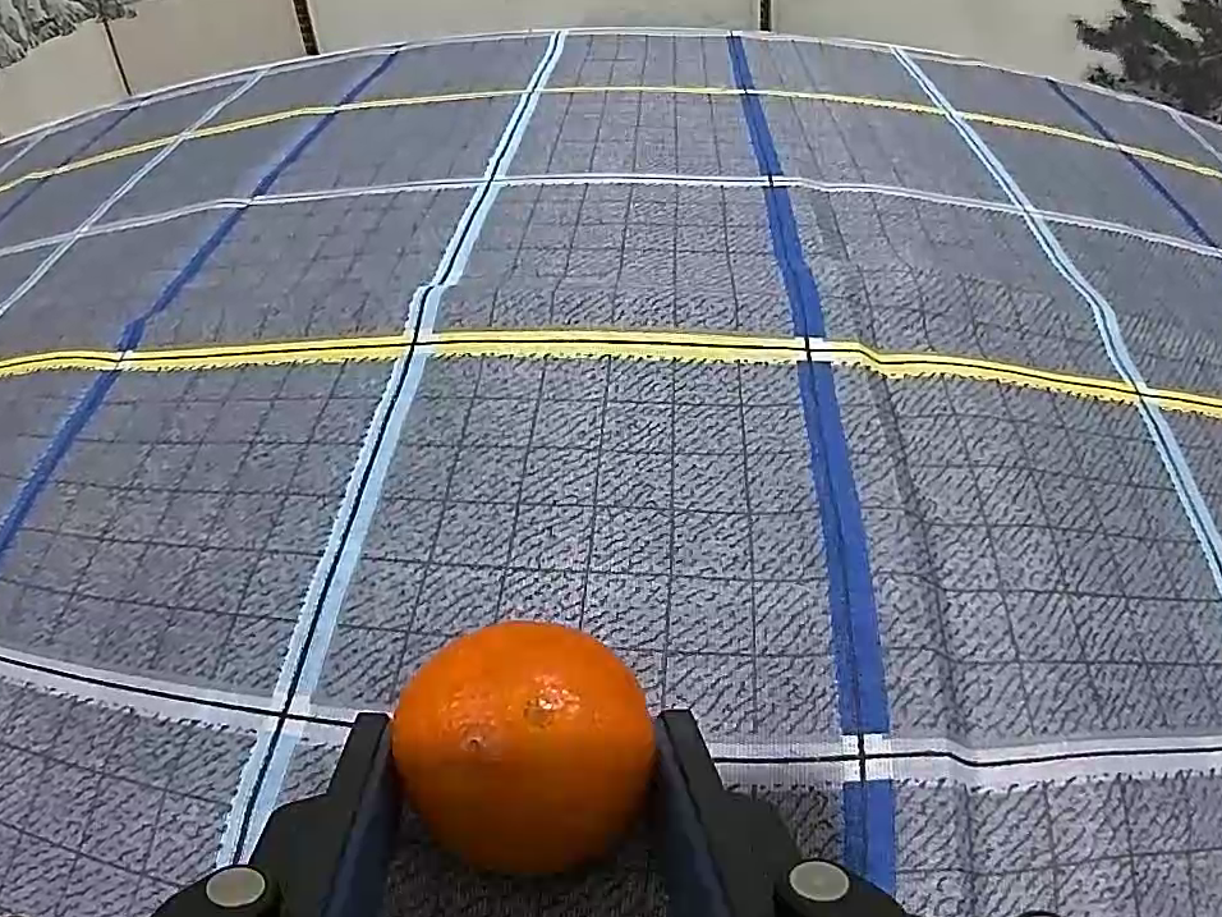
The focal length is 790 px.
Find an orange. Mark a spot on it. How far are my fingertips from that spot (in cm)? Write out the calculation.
Where the fingertips would meet: at (522, 751), depth ≈ 12.9 cm
Orange: at (525, 747), depth ≈ 9.9 cm
Ahead = object depth − fingertip depth = 9.9 − 12.9 = -3.0 cm
Right of the fingertips ≈ 0.0 cm
Down from the fingertips ≈ -0.9 cm
Straight-line distance = √(ahead² + right² + down²) = √((-3.0)² + 0.0² + (-0.9)²) = 3.1 cm
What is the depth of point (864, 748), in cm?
12.0
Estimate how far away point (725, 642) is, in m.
0.138
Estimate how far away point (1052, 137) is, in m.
0.281
